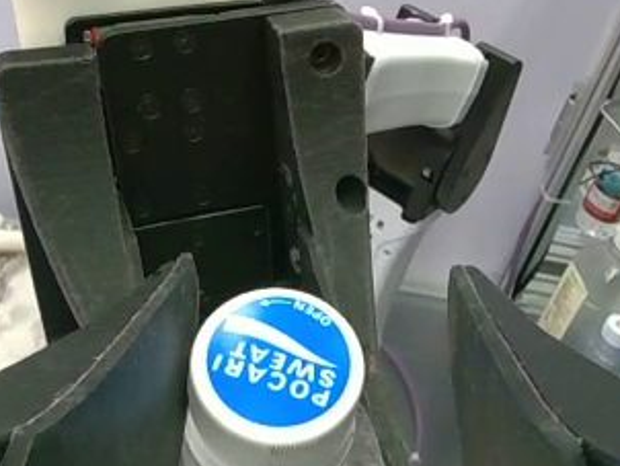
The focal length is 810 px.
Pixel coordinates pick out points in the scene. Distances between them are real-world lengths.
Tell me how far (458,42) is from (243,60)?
1.092 ft

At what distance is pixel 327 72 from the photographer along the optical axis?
0.617 ft

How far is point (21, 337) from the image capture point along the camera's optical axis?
2.792ft

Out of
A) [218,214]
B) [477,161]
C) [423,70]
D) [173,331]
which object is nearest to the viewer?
[173,331]

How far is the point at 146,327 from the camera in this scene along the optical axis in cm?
11.6

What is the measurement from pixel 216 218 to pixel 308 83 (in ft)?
0.155

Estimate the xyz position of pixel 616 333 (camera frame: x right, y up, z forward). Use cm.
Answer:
(30.3, -9.9, 78.3)

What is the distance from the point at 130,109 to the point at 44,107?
0.025 meters

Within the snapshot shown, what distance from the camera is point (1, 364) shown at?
2.699ft

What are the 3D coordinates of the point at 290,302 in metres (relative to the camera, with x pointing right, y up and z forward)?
(-0.003, -0.012, 0.145)

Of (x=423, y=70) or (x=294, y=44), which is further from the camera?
(x=423, y=70)

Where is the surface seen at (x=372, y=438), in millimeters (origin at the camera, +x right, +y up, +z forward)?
(14, -44, 177)

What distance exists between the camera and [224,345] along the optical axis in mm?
139

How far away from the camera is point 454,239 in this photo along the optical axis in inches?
40.08

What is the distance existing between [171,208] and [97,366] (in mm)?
112

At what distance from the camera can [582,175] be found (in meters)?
0.921

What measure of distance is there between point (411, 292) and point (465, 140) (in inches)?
20.60

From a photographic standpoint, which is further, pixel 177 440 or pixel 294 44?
pixel 294 44

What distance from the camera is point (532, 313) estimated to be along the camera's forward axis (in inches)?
41.51

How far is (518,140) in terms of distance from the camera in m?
0.920

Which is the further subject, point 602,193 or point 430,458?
point 602,193

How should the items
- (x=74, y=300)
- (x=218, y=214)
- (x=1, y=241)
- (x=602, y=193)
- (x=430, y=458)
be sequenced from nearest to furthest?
(x=74, y=300) → (x=218, y=214) → (x=430, y=458) → (x=1, y=241) → (x=602, y=193)

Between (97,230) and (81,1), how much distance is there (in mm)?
56
